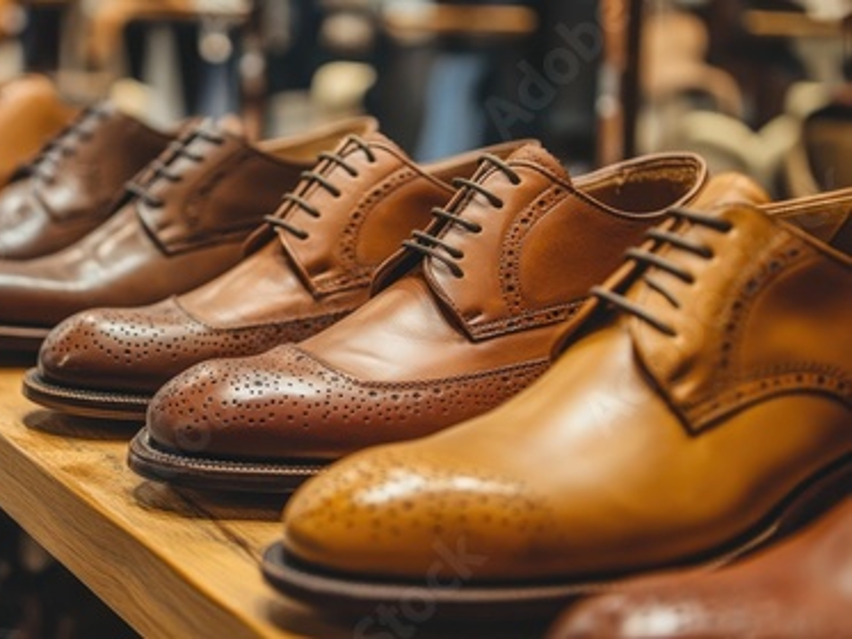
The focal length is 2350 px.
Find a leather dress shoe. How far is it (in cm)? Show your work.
Position in the image: (419, 327)
Edges: (154, 478), (697, 158)
Apparent size = √((697 − 154)² + (478 − 158)²) = 630 px
Real size ≈ 25.0 cm
Distance = focal length × real size / apparent size = 2350 × 25.0 / 630 = 93.3 cm
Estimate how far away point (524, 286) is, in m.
0.93
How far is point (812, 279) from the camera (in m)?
0.84
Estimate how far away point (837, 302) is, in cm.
84.3
